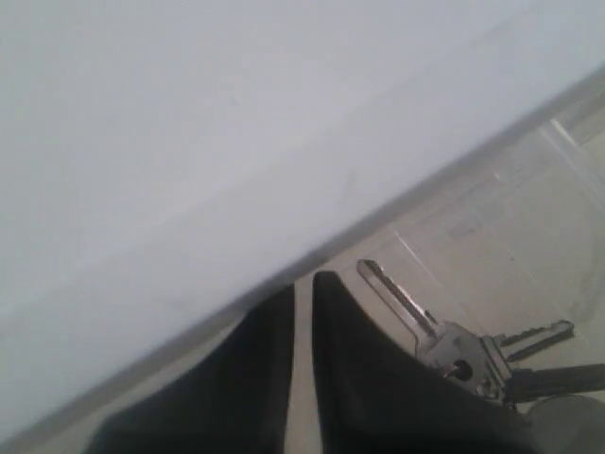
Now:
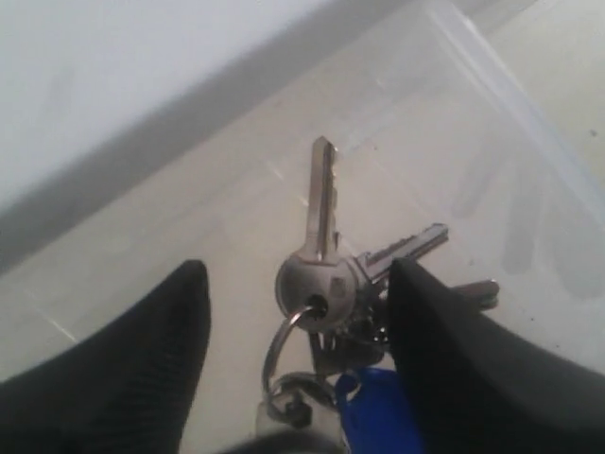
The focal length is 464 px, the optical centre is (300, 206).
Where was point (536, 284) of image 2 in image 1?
out of view
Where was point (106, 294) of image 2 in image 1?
hidden
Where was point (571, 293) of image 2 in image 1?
out of view
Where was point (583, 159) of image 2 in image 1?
out of view
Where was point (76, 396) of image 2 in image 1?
on the gripper
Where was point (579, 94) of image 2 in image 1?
out of view
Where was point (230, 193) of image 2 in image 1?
hidden
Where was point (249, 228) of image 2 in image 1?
hidden
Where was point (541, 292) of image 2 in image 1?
out of view
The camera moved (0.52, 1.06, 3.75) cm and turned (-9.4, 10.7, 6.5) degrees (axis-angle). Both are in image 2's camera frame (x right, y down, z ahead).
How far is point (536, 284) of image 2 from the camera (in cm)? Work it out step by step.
Same point in image 1: out of view, so can't triangulate
Depth ≈ 29.6 cm
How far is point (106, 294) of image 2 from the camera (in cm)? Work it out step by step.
Same point in image 1: hidden, so can't triangulate
Depth ≈ 26.8 cm
